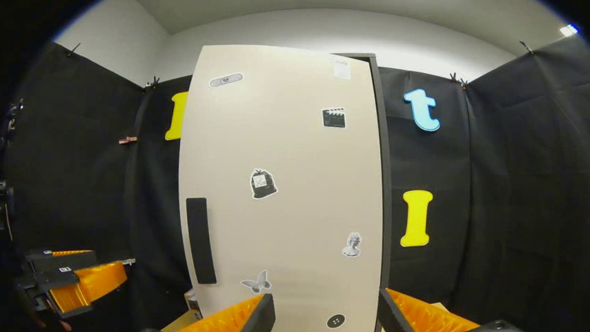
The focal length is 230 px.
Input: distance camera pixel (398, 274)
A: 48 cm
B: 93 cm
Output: B
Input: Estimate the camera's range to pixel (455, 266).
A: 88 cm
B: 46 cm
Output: A
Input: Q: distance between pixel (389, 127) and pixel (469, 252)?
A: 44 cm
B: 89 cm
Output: B
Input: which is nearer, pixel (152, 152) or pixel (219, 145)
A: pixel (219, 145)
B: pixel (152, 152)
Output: A
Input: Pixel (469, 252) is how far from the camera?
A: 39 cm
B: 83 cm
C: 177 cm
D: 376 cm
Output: B
